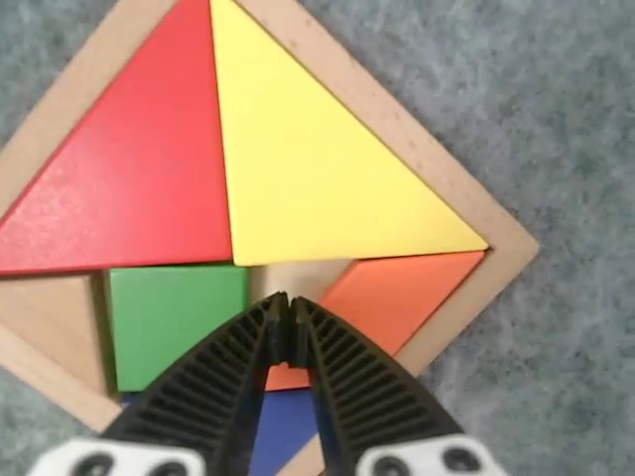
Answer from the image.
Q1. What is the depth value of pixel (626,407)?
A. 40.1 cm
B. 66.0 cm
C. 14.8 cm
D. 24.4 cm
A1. C

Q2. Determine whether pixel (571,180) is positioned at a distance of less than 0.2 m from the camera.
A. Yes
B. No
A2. A

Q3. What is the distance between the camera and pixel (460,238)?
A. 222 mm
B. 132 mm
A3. B

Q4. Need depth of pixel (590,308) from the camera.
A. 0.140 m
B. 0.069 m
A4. A

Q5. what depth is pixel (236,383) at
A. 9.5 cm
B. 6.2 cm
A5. A

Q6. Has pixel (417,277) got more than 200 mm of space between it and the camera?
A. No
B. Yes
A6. A

